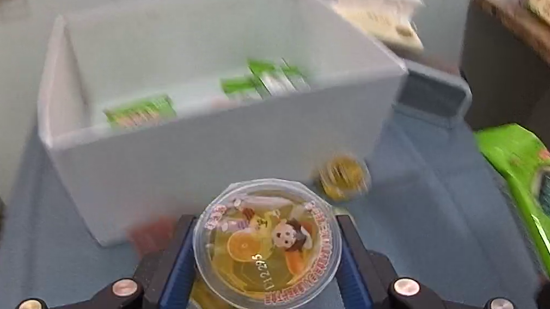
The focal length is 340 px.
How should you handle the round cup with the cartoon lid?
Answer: Hold it gently by its sides, so that the plastic isn't crushed and the lid stays sealed.
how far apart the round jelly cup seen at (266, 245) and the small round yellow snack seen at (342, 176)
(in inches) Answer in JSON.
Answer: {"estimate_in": 8.2}
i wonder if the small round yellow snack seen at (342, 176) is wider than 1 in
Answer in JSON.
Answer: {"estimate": true}
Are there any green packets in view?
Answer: Yes, there are.
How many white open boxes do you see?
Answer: There is one white open box.
